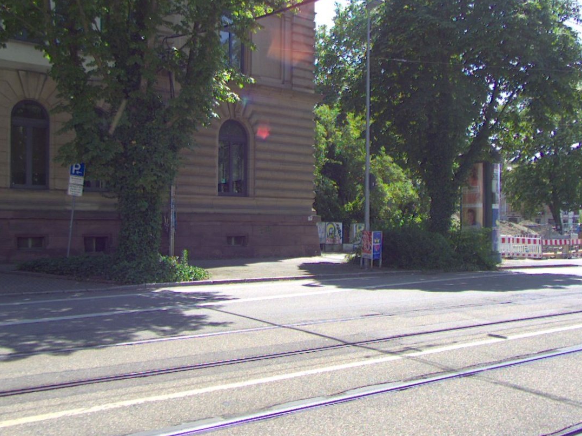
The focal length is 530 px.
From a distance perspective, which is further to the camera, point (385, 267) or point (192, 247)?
point (192, 247)

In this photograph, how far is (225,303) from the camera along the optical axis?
33.5 feet

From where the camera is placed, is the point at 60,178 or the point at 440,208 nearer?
the point at 60,178

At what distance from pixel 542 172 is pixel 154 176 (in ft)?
214

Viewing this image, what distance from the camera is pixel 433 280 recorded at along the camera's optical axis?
15355 millimetres

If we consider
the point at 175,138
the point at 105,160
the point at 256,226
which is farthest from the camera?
the point at 256,226

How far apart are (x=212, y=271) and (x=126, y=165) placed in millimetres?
4212

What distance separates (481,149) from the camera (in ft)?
71.9

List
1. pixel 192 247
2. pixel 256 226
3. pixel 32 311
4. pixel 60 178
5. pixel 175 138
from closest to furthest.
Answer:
pixel 32 311 < pixel 175 138 < pixel 60 178 < pixel 192 247 < pixel 256 226

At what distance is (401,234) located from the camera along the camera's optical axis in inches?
782

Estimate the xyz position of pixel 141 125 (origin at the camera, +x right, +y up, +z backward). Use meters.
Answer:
(-3.87, 2.30, -13.47)

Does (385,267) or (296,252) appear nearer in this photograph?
(385,267)

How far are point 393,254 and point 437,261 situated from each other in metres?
1.56

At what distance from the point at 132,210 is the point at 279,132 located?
10.8 m

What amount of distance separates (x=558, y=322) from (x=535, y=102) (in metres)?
11.5

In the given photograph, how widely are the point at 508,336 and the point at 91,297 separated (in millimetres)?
7968

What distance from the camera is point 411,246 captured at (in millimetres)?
19468

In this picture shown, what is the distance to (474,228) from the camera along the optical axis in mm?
22569

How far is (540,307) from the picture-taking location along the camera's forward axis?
34.2ft

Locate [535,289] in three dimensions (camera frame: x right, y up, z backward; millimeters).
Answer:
(5744, -1627, -13330)

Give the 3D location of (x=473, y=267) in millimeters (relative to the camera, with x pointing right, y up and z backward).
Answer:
(6555, -1748, -20217)

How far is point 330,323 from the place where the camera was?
8.36 metres

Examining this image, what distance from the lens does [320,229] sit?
2800cm
